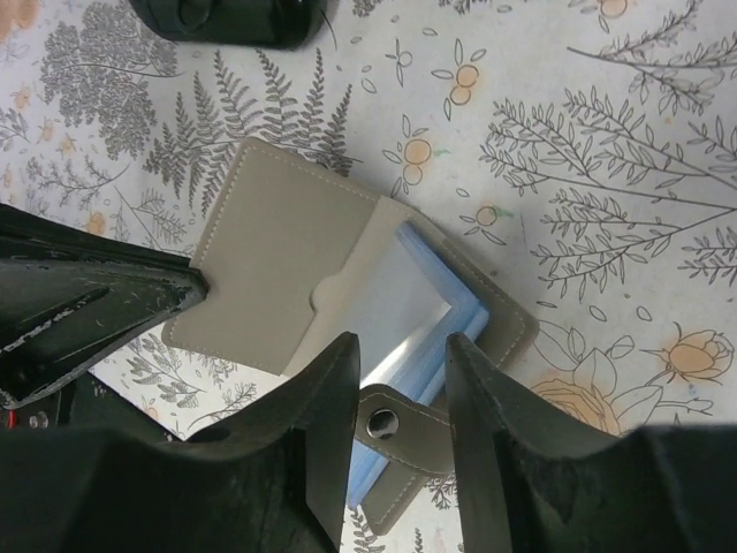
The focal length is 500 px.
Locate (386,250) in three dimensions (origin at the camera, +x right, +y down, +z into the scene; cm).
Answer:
(0.8, -1.1, 21.1)

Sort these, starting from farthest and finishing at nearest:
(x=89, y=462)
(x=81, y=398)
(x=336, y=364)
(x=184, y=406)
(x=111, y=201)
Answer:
(x=81, y=398) > (x=111, y=201) > (x=184, y=406) > (x=336, y=364) > (x=89, y=462)

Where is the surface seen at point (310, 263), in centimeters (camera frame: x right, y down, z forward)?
(-2.5, -0.6, 21.8)

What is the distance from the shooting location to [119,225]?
1.100 feet

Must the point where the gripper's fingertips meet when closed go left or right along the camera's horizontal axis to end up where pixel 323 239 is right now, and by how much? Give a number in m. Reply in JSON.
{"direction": "left", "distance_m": 0.029}

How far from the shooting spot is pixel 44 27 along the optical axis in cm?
37.9

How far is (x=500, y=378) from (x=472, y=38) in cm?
15.6

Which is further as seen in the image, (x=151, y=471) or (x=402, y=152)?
(x=402, y=152)

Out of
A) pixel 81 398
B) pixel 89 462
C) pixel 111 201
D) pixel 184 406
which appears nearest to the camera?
pixel 89 462

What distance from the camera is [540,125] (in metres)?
0.187

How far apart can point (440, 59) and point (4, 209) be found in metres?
0.181

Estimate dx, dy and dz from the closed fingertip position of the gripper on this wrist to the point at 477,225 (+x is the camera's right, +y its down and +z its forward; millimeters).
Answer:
(35, -41, 54)

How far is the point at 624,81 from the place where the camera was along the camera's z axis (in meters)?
0.171

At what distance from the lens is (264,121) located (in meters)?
0.264

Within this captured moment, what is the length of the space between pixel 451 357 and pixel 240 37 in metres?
0.204

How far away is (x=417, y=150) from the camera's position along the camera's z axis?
0.216 metres

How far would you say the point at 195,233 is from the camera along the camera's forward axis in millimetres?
296

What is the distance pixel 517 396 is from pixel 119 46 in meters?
0.349

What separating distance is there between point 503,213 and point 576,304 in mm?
45

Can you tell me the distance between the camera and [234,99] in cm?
27.6

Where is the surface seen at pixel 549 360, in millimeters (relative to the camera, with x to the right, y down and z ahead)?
(70, 32, 187)

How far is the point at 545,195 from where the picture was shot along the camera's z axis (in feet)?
0.613

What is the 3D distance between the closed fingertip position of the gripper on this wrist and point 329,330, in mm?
85

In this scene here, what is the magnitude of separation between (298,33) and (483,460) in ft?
0.708

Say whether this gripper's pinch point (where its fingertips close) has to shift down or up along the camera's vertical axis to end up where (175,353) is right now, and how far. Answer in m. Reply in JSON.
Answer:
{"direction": "down", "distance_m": 0.026}

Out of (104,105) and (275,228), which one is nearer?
(275,228)

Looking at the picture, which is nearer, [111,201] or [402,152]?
[402,152]
